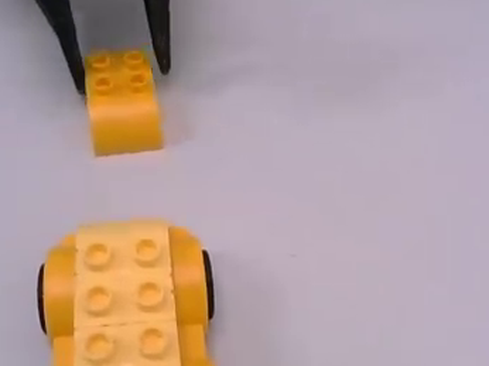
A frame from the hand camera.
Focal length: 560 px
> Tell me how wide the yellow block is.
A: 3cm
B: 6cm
A
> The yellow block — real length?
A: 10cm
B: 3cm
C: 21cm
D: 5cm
D
